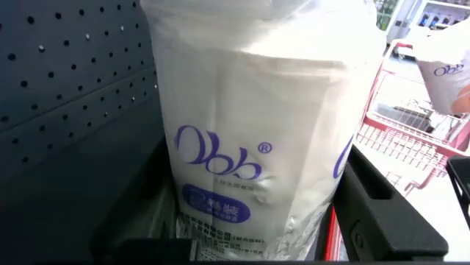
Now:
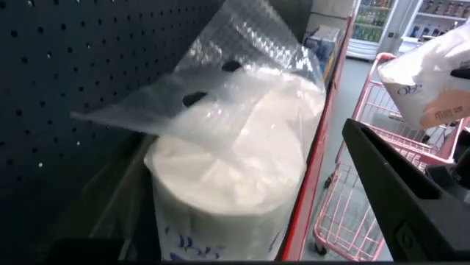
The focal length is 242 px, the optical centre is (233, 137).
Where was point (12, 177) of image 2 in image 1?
[17, 157]
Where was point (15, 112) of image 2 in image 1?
[19, 83]
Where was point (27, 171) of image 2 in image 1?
[34, 151]
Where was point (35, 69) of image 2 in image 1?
[42, 33]
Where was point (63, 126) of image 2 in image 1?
[72, 102]
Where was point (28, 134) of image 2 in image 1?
[34, 109]
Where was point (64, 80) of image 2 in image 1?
[74, 49]
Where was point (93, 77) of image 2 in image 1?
[106, 48]
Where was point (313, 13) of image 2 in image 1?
out of view
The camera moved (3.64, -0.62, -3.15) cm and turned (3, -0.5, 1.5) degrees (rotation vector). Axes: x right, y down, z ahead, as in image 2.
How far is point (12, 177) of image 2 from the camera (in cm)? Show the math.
In image 1: (17, 157)
Lens distortion: small
Corrected for the turn = (17, 157) rotated by (-3, 0.5, -1.5) degrees = (20, 175)
Disparity in x = 20 - 12 = 8 px, too small to triangulate
Depth by eye ≈ 26.7 cm
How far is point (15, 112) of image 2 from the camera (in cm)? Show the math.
In image 1: (19, 83)
Lens distortion: small
Corrected for the turn = (19, 83) rotated by (-3, 0.5, -1.5) degrees = (24, 102)
Disparity in y = 102 - 112 = -10 px
Pixels from centre = 102 - 137 = -35 px
Depth = (focal length · move down - pixels from centre · move ahead) / disparity = (242 · (-0.62) - (-35) · (-3.15)) / (-10) = (-150.04 - 110.25) / (-10) = -260.29 / (-10) = 26.0 cm
